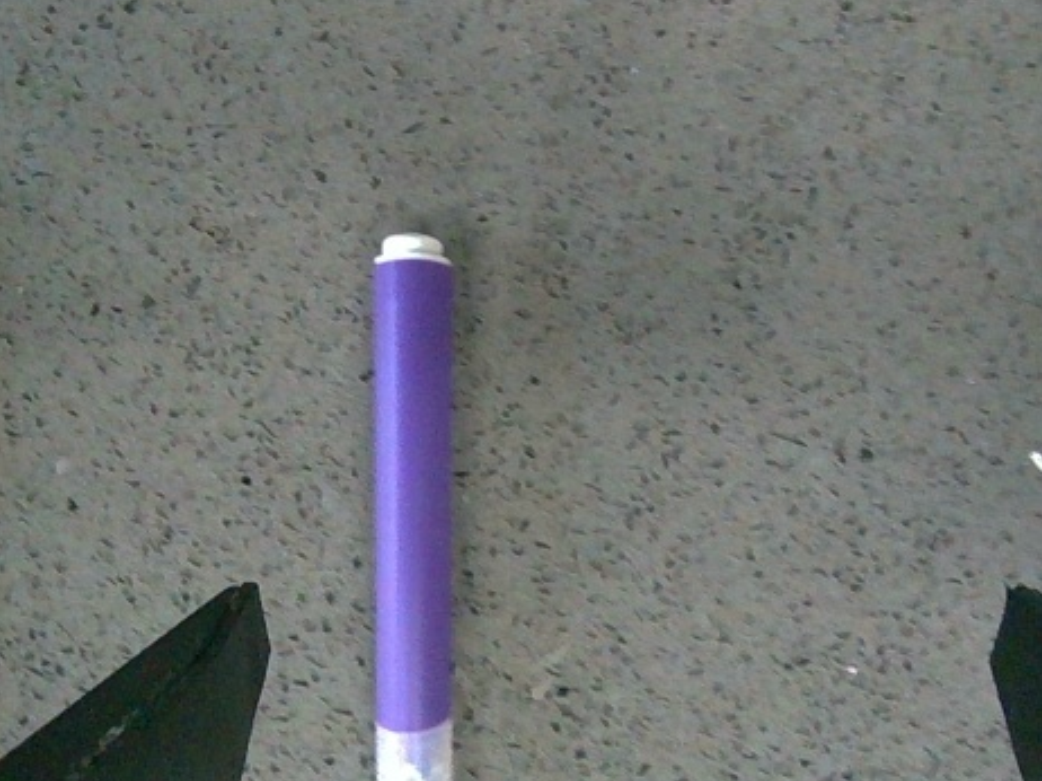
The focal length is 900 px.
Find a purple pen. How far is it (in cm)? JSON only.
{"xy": [411, 271], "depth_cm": 17.4}
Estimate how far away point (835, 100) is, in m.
0.192
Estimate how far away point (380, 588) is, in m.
0.180
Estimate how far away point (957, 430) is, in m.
0.192
